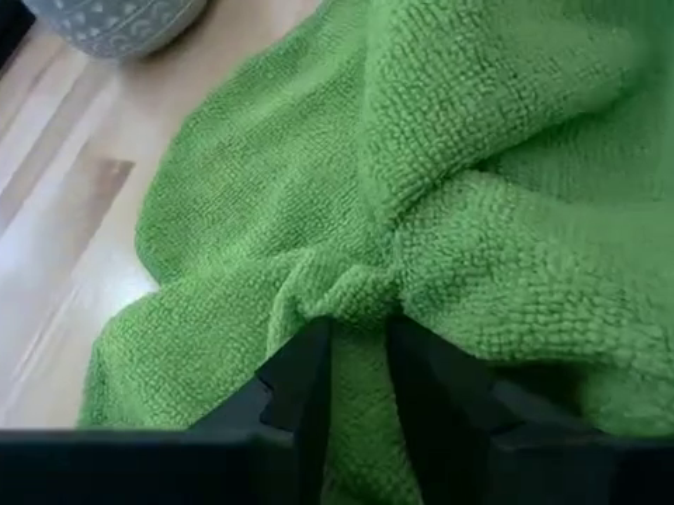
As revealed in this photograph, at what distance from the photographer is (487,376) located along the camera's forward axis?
0.075 m

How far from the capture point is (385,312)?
0.109 metres

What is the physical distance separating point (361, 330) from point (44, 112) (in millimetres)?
256

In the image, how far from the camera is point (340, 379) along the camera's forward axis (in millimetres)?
106

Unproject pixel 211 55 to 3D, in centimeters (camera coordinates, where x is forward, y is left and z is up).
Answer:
(22.0, 6.2, 9.6)

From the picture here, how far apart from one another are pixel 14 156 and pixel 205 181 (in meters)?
0.168

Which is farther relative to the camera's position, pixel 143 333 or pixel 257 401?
pixel 143 333

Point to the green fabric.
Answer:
[500,240]

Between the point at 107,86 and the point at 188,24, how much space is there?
0.057 metres

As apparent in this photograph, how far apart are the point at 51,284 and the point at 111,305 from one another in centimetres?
4.2

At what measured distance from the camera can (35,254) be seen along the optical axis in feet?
0.669

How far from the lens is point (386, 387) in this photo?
10.4 centimetres

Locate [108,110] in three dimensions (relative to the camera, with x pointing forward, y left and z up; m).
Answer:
(0.236, 0.121, 0.075)

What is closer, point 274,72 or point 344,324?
point 344,324

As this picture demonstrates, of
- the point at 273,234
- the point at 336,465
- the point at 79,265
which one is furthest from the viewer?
the point at 79,265

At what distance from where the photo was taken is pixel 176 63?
0.752ft

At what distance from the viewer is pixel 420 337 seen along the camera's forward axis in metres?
0.092

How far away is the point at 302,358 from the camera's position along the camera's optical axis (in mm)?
81
